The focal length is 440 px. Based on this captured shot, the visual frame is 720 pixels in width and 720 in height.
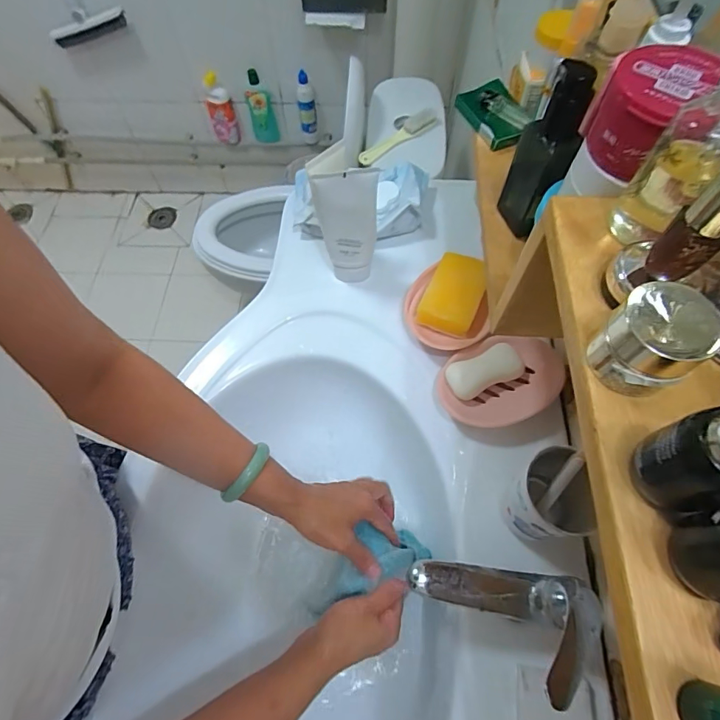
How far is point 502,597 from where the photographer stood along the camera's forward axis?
392 millimetres

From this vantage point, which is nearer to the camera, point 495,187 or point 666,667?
point 666,667

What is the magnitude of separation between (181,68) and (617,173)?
62.63 inches

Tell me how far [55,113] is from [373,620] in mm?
1957

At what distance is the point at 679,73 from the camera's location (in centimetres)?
24.9

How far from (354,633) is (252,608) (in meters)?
0.20

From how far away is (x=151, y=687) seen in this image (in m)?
0.47

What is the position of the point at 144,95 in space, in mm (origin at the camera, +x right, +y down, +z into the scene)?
(-734, -900, 1501)

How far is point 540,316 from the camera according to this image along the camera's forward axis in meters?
0.36

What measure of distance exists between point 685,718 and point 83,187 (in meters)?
2.26

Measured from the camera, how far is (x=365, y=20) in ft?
3.82

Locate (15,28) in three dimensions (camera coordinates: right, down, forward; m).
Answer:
(-1.048, -1.007, 1.340)

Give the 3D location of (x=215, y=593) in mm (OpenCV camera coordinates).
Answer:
(-175, 282, 533)

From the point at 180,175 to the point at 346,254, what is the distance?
4.971 ft

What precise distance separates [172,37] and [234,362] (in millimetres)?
1288

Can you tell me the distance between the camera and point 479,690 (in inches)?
16.81

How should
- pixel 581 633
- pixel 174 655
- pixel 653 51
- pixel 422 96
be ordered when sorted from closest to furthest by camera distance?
1. pixel 653 51
2. pixel 581 633
3. pixel 174 655
4. pixel 422 96

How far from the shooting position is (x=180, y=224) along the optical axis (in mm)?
1812

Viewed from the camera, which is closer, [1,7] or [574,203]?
[574,203]

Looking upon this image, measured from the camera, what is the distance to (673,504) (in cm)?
18.1

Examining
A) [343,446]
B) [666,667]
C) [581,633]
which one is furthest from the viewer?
[343,446]

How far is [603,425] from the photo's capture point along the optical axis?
0.21 m
